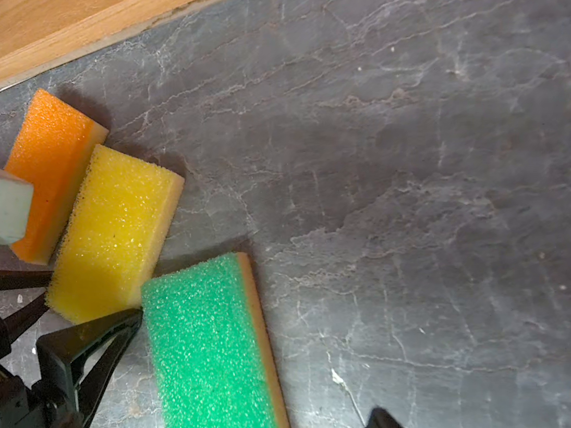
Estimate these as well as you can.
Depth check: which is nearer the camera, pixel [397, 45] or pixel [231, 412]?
pixel [231, 412]
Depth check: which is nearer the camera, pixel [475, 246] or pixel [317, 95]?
pixel [475, 246]
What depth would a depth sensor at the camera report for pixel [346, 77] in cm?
I'd estimate 21.5cm.
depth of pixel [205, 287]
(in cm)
Pixel [205, 287] sits about 19.6cm away.
